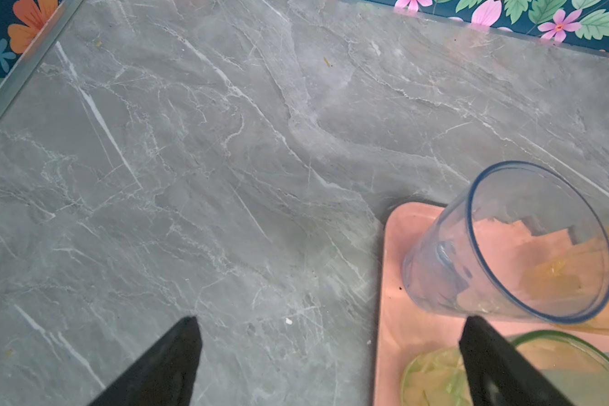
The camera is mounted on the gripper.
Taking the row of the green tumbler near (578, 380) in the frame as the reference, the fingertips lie above it.
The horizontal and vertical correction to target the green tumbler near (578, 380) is 4.6 in right and 2.5 in down.
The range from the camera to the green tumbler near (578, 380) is 5.7 in.
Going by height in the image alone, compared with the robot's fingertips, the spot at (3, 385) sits lower.
